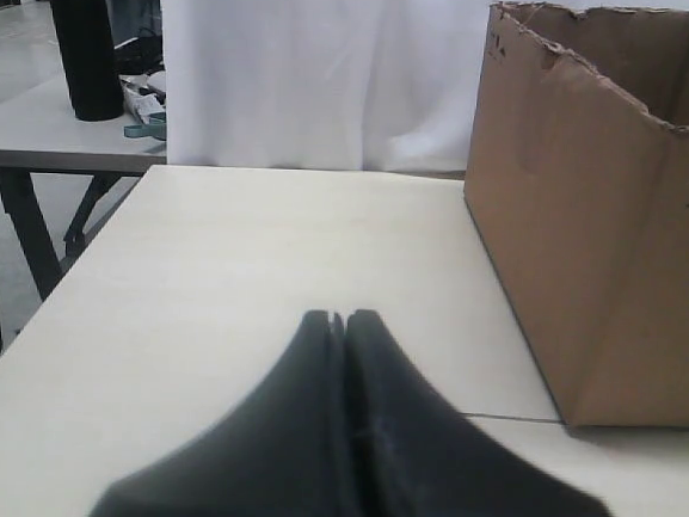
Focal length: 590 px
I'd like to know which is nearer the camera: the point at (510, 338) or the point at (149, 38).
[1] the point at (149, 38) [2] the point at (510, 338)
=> 2
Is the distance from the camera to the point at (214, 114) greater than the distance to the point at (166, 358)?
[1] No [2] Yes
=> 2
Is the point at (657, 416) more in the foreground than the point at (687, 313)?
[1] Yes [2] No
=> 2
